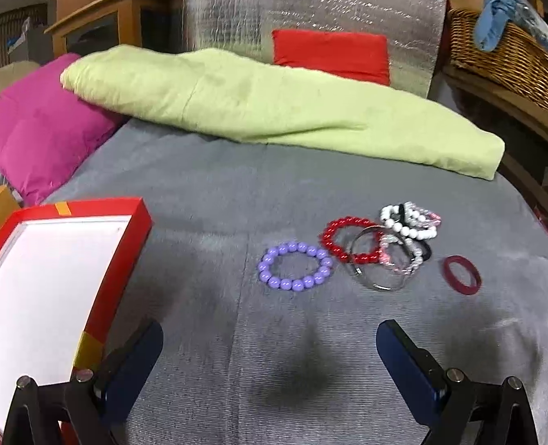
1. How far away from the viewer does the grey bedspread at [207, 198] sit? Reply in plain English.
Depth: 27.4cm.
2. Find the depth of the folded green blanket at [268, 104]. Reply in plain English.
Roughly 36.8cm.
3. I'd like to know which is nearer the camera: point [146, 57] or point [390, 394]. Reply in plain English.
It looks like point [390, 394] is nearer.
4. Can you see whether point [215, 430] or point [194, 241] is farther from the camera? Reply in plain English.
Point [194, 241].
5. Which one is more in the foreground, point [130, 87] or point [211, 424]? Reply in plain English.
Point [211, 424] sits closer.
